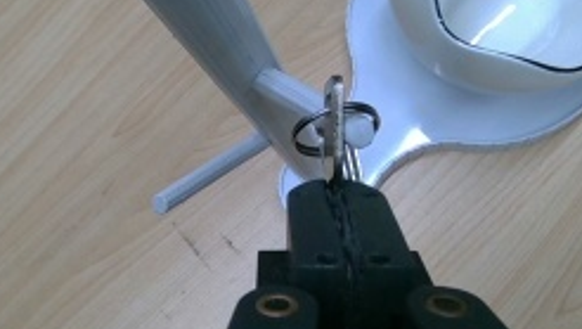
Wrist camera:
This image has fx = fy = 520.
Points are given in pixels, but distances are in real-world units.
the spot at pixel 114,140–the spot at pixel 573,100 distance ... 11.8 in
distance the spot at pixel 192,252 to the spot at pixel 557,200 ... 9.0 in
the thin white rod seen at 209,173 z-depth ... 7.3 in
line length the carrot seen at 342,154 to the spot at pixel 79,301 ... Can't see any carrot
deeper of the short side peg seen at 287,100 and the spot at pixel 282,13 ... The spot at pixel 282,13
